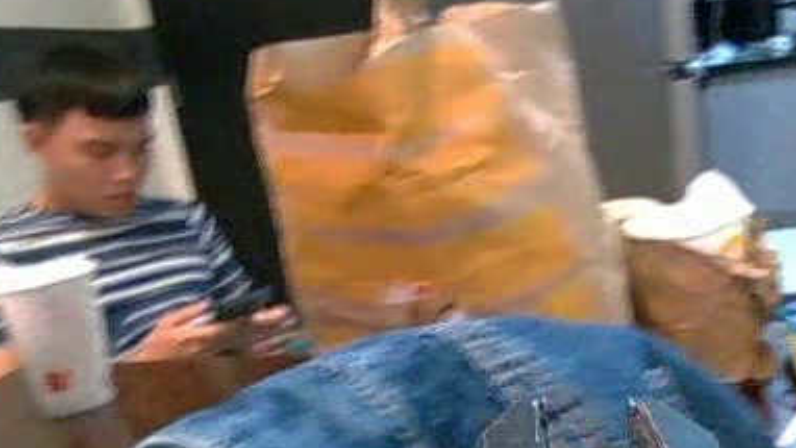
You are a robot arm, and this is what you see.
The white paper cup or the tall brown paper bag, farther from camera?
the white paper cup
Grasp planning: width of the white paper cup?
It's about 7.6cm across.
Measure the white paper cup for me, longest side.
Roughly 12.6cm at its longest.
